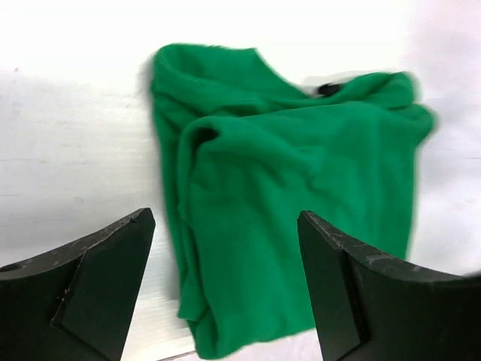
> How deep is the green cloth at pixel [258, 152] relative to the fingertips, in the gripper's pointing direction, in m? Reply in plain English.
0.027m in the pointing direction.
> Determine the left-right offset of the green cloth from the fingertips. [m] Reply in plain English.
Something like 0.017m right.
